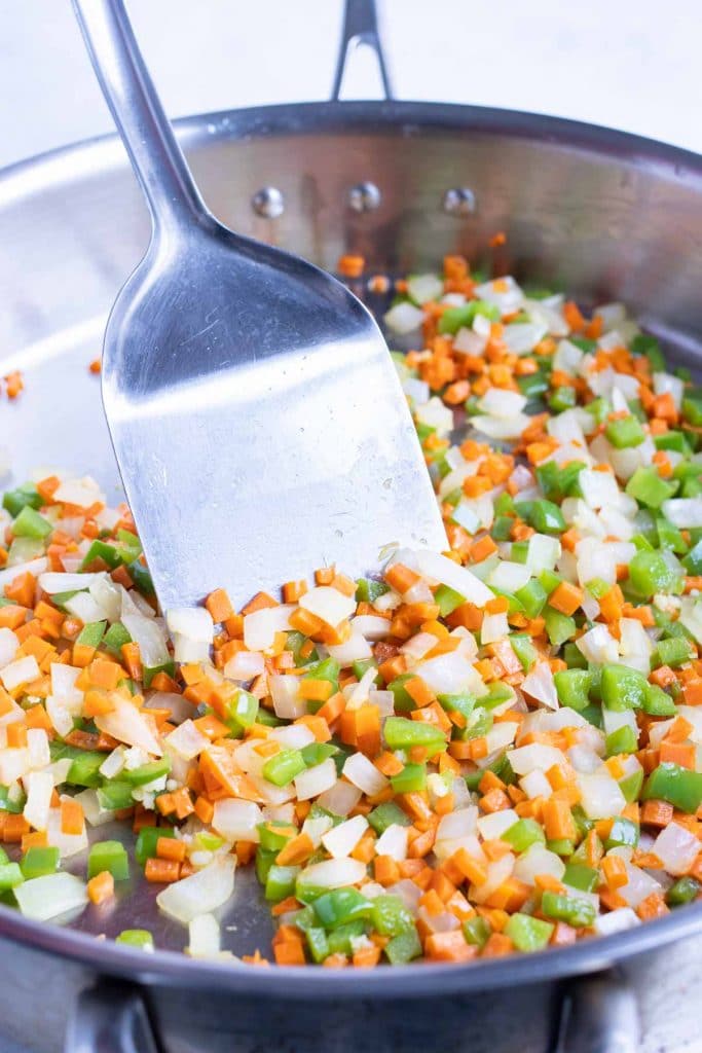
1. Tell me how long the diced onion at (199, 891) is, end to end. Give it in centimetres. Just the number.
1.8
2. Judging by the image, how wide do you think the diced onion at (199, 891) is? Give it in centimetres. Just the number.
0.9
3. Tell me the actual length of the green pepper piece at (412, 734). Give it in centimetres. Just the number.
1.4
